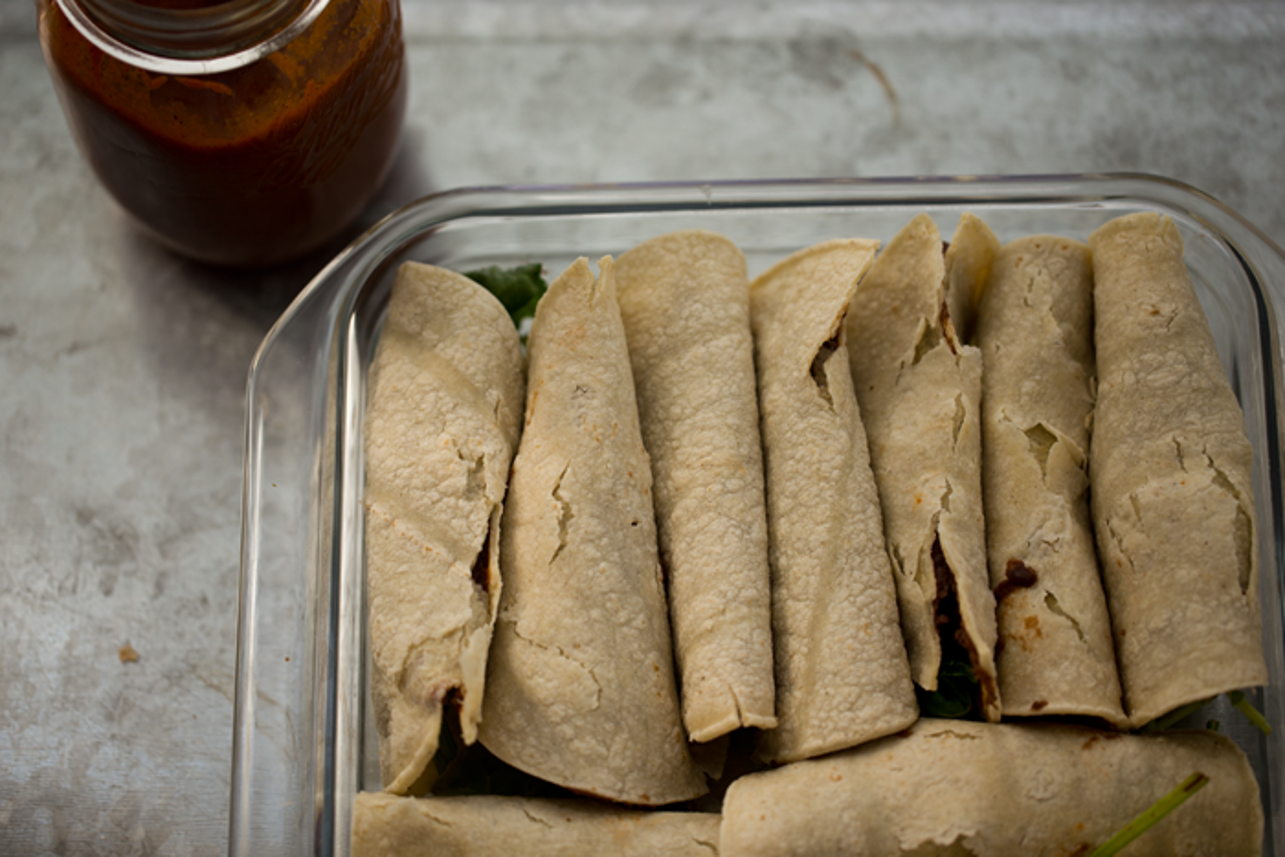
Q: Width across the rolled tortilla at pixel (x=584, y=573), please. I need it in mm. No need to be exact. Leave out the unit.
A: 38
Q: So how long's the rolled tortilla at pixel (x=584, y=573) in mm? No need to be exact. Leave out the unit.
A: 135
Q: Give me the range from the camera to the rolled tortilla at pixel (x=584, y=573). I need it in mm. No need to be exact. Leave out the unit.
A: 401
